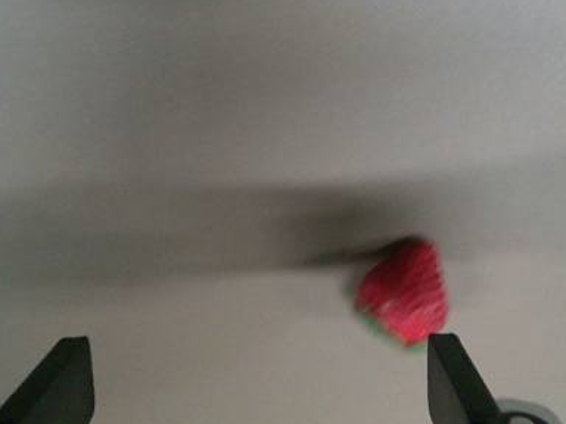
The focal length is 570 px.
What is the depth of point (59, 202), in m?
0.201
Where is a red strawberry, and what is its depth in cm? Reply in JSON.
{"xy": [401, 293], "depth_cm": 19.3}
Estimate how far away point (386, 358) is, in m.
0.229
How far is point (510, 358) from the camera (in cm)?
22.8
